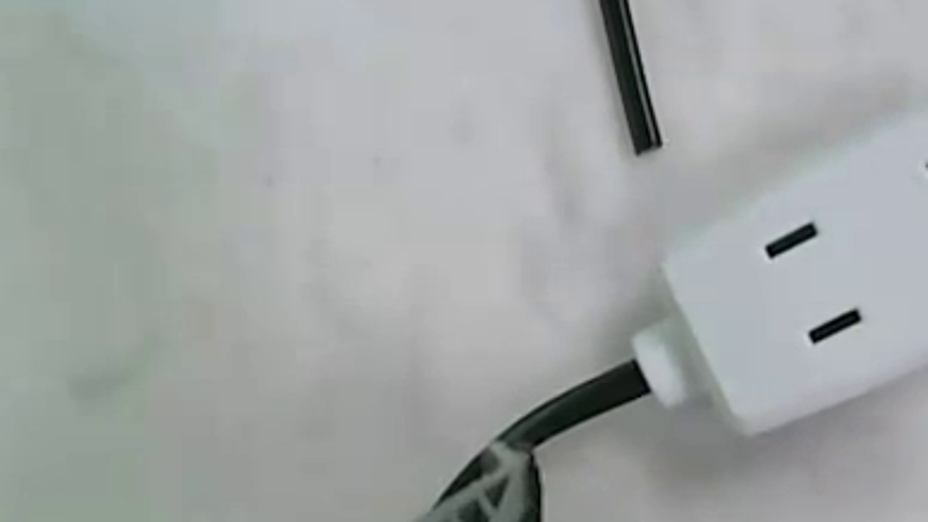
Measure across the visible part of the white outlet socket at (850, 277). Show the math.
True span ≈ 2.8 cm
Edges: (797, 167), (900, 378)
Span in the image = √((900 - 797)² + (378 - 167)²) = 235 px
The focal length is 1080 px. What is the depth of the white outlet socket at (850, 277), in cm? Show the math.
Distance = focal length · true span / span in the image = 1080 · 2.8 / 235 = 12.9 cm
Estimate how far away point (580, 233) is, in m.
0.15
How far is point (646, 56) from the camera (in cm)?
15.4
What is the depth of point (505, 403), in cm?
15.6
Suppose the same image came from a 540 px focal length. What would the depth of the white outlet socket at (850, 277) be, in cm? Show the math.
Distance = focal length · true span / span in the image = 540 · 2.8 / 235 = 6.4 cm
